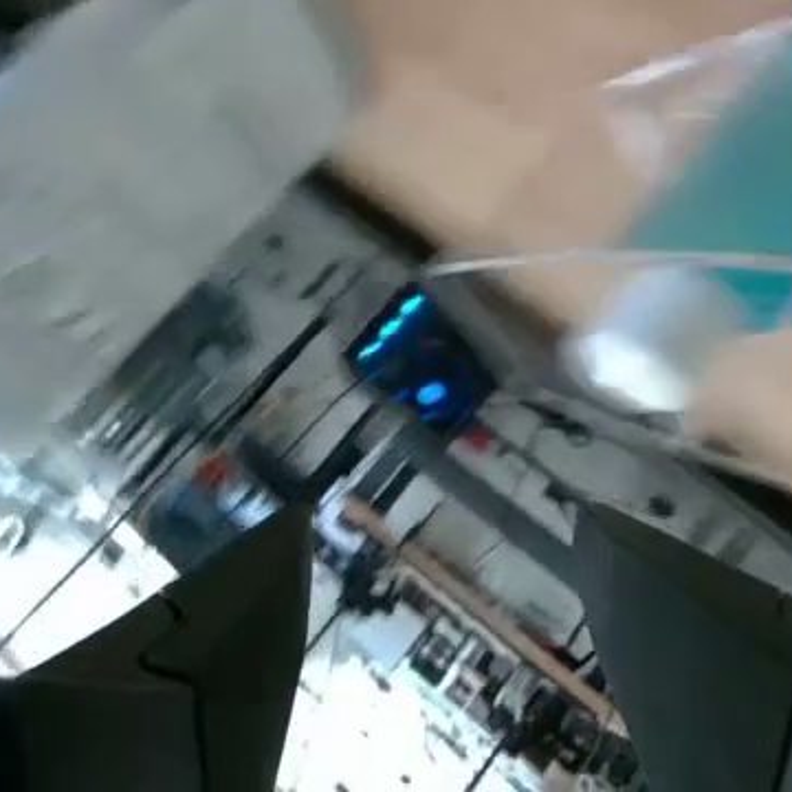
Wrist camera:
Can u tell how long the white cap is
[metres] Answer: 0.029 m.
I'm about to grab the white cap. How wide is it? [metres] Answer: 0.021 m.
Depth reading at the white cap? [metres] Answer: 0.125 m.
